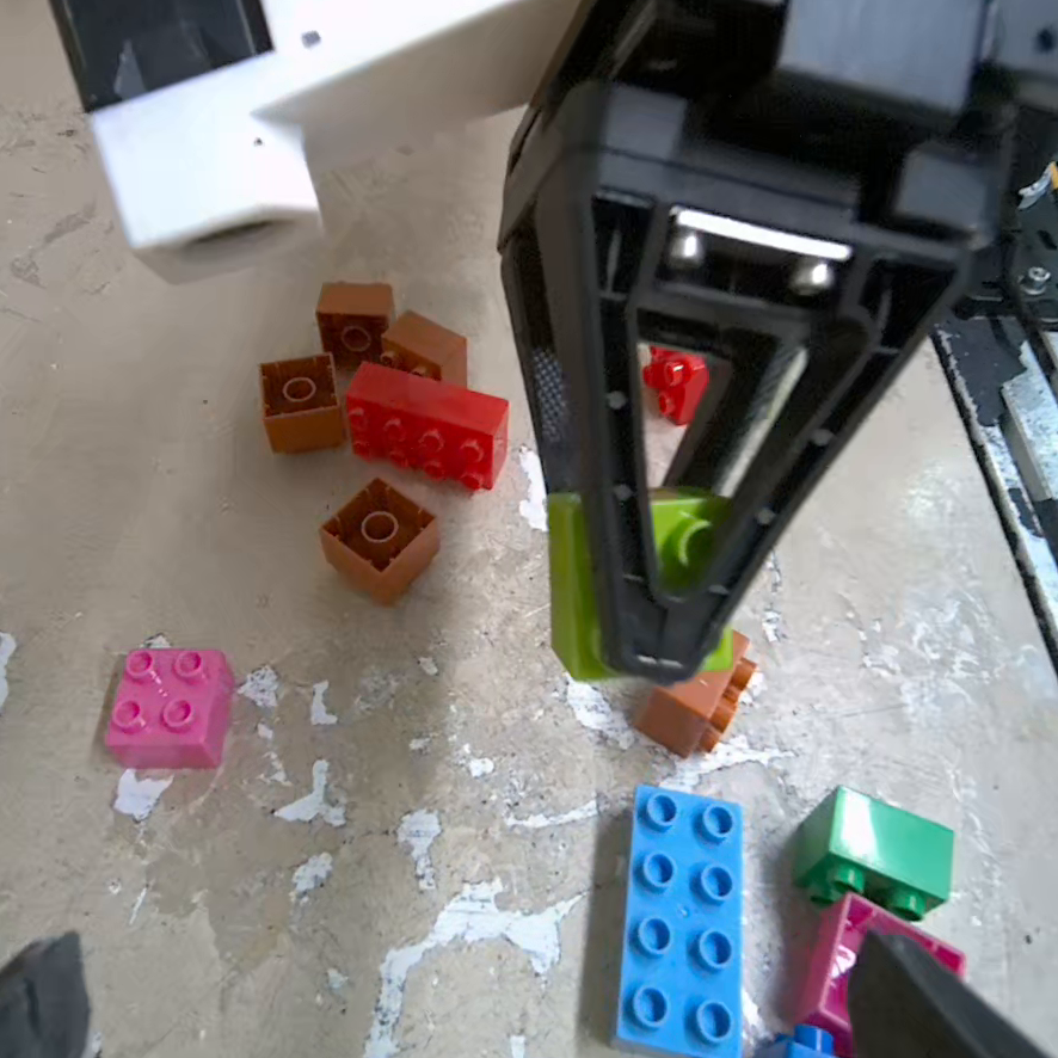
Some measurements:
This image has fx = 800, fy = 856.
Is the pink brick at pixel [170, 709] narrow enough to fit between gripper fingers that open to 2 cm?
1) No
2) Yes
1
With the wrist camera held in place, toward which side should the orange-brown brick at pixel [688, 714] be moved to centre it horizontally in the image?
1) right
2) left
2
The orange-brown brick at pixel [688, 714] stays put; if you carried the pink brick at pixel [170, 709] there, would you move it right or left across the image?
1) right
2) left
1
